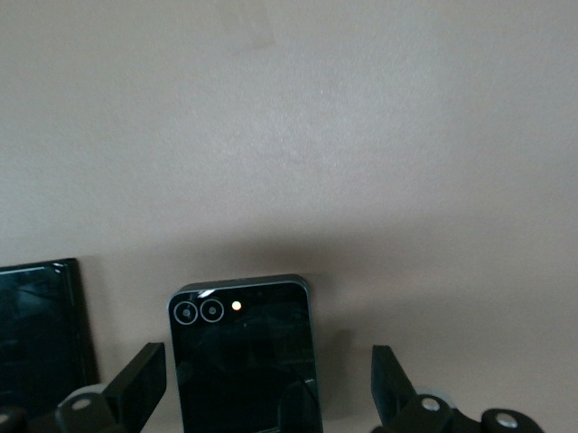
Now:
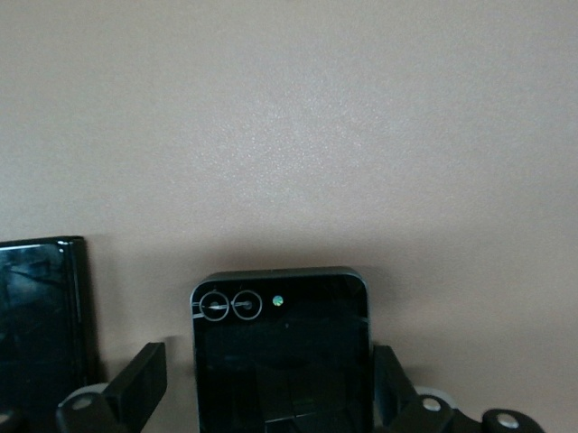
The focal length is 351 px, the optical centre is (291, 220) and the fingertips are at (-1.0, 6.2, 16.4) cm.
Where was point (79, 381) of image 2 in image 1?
[79, 373]
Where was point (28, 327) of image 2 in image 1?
[35, 334]
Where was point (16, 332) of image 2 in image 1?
[25, 338]
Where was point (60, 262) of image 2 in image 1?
[57, 281]
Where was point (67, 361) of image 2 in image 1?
[68, 359]
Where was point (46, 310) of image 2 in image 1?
[49, 320]
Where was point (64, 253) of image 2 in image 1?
[61, 273]
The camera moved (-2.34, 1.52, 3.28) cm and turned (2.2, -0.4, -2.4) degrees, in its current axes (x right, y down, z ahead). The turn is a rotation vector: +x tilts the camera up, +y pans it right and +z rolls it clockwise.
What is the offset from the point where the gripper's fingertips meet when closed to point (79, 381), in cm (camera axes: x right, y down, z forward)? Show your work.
In image 1: (79, 373)
Lens distortion: small
Without the rotation = (79, 373) rotated by (-2.2, 0.4, 2.4) degrees = (72, 379)
Shift in x = 72 - 79 = -7 px, too small to triangulate
Depth ≈ 14.6 cm
Right of the camera ≈ -9.0 cm
Down from the camera ≈ 6.8 cm
From the fingertips = (right, down, depth) - fingertips = (-9.0, 6.8, 14.6) - (-1.0, 6.2, 16.4) = (-8.0, 0.6, -1.8) cm
Between the fingers? no
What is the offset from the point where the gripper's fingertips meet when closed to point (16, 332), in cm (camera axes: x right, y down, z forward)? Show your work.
In image 1: (25, 338)
Lens distortion: small
Without the rotation = (25, 338) rotated by (-2.2, 0.4, 2.4) degrees = (20, 341)
Shift in y = 341 - 332 = 9 px, too small to triangulate
Depth ≈ 14.6 cm
Right of the camera ≈ -11.6 cm
Down from the camera ≈ 4.7 cm
From the fingertips = (right, down, depth) - fingertips = (-11.6, 4.7, 14.6) - (-1.0, 6.2, 16.4) = (-10.6, -1.5, -1.8) cm
Between the fingers? no
